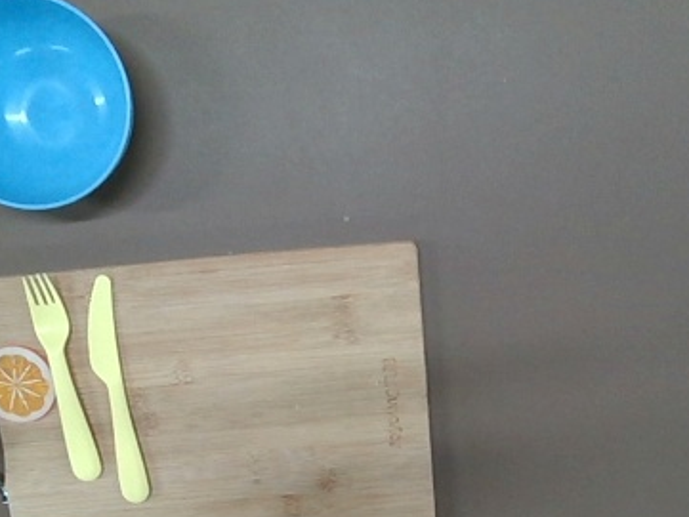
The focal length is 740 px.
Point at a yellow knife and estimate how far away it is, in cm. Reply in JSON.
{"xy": [104, 338], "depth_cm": 54.4}
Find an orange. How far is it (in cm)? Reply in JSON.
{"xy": [14, 374], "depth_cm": 54.9}
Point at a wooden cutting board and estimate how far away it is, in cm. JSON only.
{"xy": [277, 374], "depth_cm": 55.2}
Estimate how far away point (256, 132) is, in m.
0.53
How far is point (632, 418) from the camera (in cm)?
57.5
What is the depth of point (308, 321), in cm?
54.4
